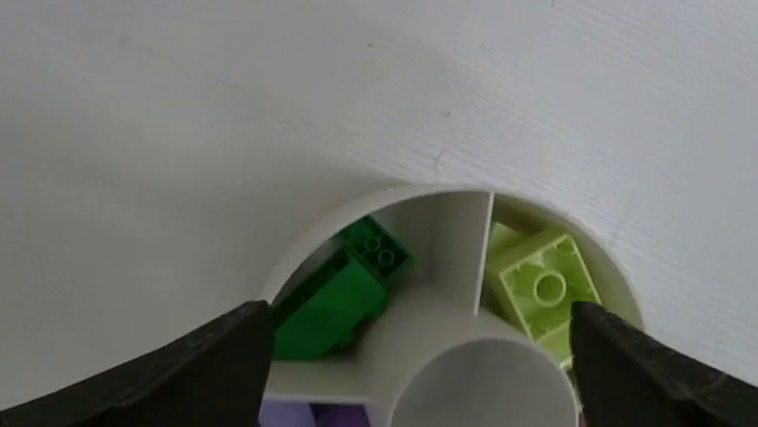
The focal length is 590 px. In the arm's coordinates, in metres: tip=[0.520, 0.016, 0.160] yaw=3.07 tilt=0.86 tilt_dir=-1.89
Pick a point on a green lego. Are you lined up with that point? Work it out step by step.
Green lego: at (319, 317)
Spot straight below the gripper: (370, 281)
Error right in the image ≈ -0.018 m
Error up in the image ≈ -0.012 m
Image right, in the arm's axes = (cos(yaw), sin(yaw)) = (cos(3.07), sin(3.07)) = (-0.997, 0.072)
Image up, in the arm's axes = (-sin(yaw), cos(yaw)) = (-0.072, -0.997)
Move = error right * image right + error up * image up = -0.018 * (-0.997, 0.072) + (-0.012) * (-0.072, -0.997) = (0.019, 0.011) m
Target = tip + move = (0.520, 0.016) + (0.019, 0.011) = (0.539, 0.027) m
Distance to move = sqrt(0.019^2 + 0.011^2) = 0.022 m
Lined up (within 0.02 m)? 0.022 >= 0.02, so no
